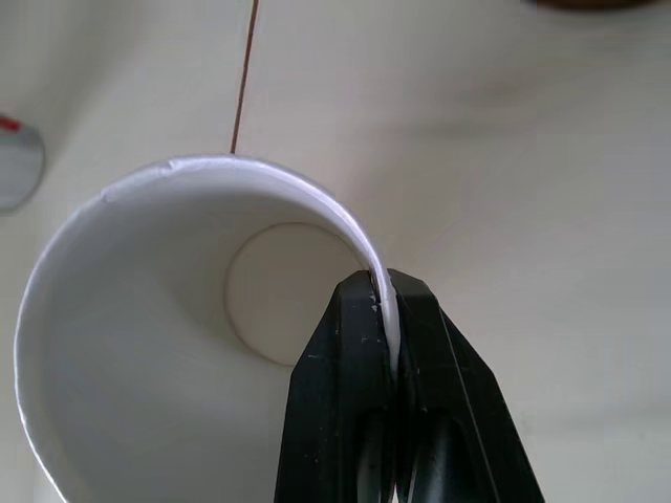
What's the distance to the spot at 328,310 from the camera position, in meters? about 0.073 m
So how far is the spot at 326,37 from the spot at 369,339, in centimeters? about 16.4 cm
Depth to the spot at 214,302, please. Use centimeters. about 14.3 cm
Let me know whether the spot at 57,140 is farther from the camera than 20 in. no
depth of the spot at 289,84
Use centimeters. about 18.8 cm
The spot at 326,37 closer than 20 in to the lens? yes
